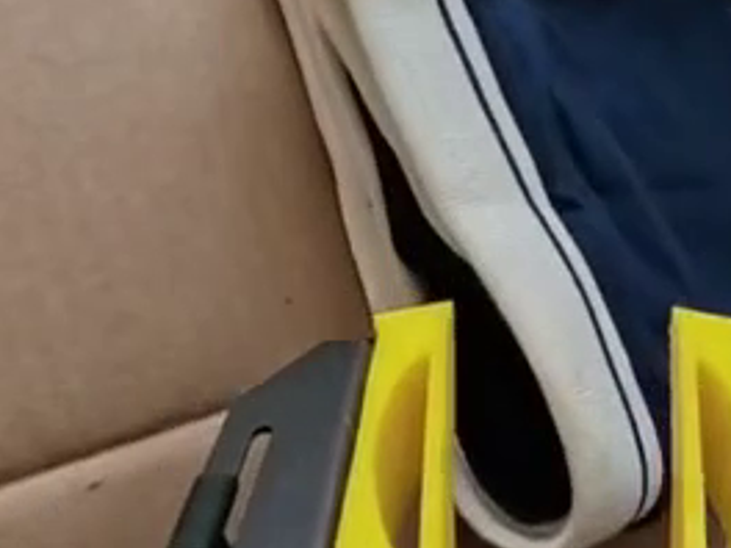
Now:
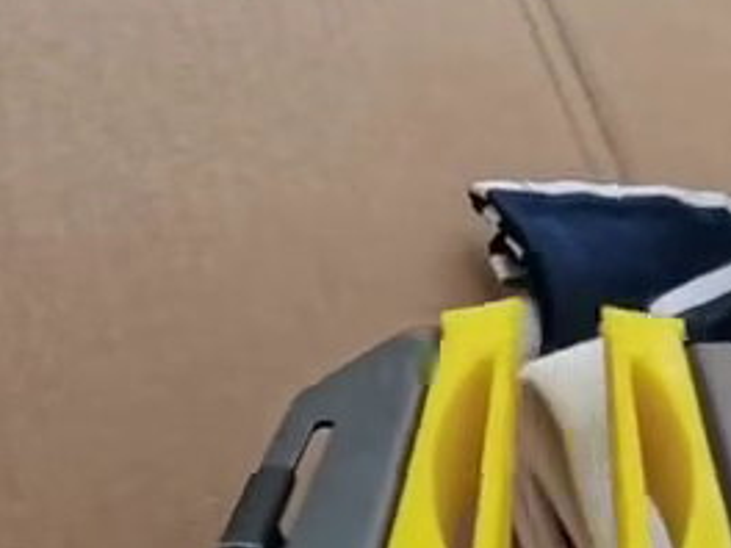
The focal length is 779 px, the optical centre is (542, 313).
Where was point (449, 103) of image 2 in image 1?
out of view
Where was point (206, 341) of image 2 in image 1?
out of view
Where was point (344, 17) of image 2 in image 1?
out of view
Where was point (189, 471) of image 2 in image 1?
out of view
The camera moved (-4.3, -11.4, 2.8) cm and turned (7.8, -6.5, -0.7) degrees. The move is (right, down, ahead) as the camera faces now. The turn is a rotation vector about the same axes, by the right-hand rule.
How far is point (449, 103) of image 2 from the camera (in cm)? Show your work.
In image 1: out of view, so can't triangulate
Depth by eye: about 30.5 cm
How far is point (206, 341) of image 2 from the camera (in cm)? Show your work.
In image 1: out of view, so can't triangulate
Depth by eye: about 20.1 cm
